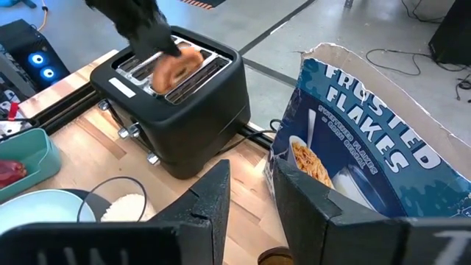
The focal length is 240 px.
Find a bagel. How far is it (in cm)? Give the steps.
Position in the image: (174, 68)
Opposite edges: (152, 84), (195, 49)
Span in pixels = sqrt((195 - 152)^2 + (84 - 49)^2) = 55 px
True span ≈ 9.7 cm
Depth = focal length * true span / span in pixels = 240 * 9.7 / 55 = 42.3 cm
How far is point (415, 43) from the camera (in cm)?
211.1
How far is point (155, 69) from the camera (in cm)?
40.7
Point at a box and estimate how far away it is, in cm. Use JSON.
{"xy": [354, 124], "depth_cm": 25.0}
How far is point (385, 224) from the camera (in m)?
0.041
